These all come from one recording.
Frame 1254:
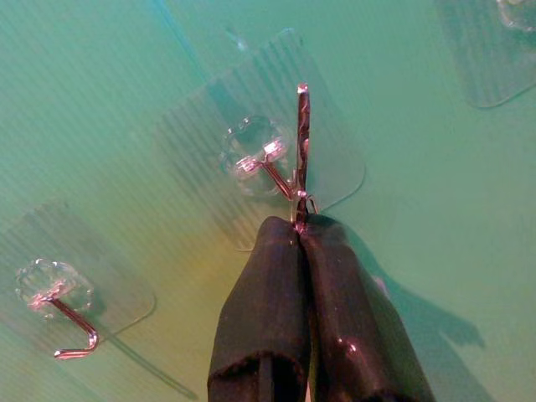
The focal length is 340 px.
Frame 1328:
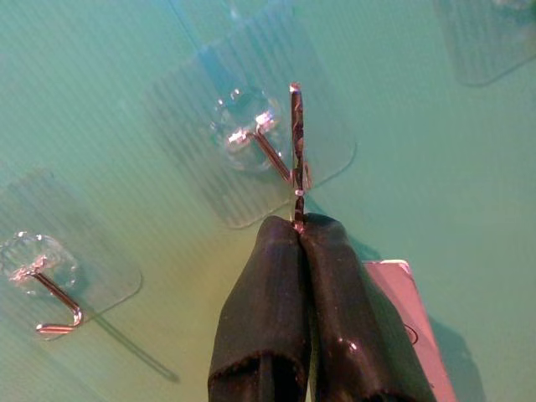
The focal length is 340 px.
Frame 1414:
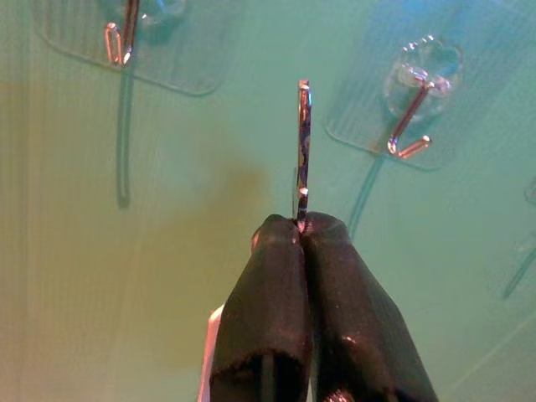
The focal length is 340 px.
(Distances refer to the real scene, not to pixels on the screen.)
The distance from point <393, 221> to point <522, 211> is 2.2 inches.
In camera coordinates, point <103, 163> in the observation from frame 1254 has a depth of 4.2 inches.
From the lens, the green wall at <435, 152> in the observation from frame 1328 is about 4.6 inches away.
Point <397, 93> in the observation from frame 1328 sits 4.2 inches from the camera.
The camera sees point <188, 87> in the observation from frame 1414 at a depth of 4.2 inches.
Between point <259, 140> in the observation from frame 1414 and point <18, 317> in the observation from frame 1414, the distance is 5.8 inches.
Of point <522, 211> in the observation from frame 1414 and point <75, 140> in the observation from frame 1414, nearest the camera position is point <75, 140> in the observation from frame 1414.
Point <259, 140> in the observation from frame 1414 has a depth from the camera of 4.6 inches.
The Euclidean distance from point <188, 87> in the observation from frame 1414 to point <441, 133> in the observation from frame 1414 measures 3.5 inches.
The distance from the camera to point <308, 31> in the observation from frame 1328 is 3.9 inches.
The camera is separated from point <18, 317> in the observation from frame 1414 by 6.4 inches.
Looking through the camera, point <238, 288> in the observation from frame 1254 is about 2.8 inches away.
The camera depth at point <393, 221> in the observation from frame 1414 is 5.6 inches.
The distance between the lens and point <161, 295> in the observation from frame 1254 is 5.1 inches.
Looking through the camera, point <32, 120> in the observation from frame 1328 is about 4.0 inches away.
